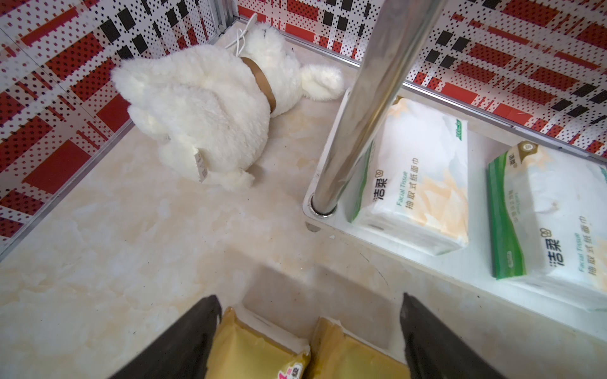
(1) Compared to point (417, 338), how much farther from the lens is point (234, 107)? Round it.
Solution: 16 cm
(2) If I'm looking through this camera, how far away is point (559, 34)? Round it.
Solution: 33 cm
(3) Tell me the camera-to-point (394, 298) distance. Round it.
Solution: 26 cm
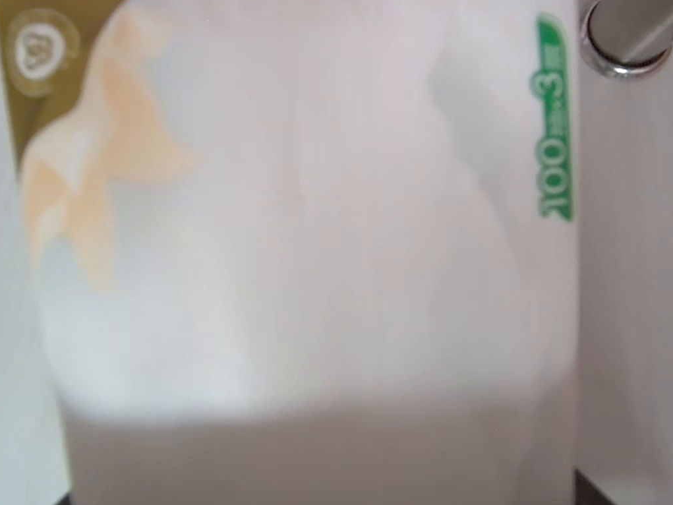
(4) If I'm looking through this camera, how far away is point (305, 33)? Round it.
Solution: 6 cm
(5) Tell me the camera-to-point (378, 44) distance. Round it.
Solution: 6 cm
